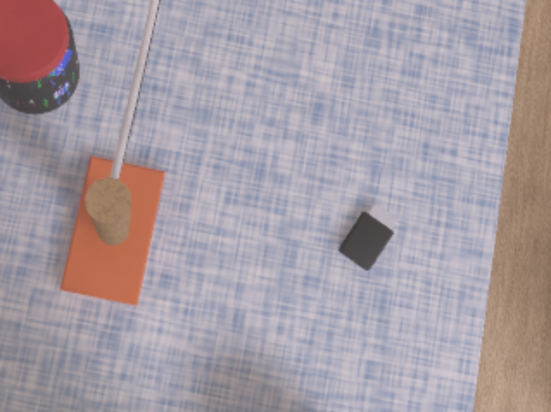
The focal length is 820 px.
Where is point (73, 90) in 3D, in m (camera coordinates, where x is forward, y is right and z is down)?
(0.640, -0.162, -0.092)

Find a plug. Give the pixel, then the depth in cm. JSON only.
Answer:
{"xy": [368, 237], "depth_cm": 67.4}

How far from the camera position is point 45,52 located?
21.40 inches

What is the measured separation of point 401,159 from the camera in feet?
2.285

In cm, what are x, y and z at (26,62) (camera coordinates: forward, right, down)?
(54.1, -16.9, -9.8)

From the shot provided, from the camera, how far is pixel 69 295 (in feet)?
2.086

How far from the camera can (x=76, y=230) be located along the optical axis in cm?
62.7

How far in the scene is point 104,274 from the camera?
24.71 inches

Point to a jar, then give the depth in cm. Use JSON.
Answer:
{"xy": [26, 50], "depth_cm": 54.1}

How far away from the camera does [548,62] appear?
1.774m

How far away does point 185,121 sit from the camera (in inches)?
26.26

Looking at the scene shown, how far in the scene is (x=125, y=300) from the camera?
2.062 ft
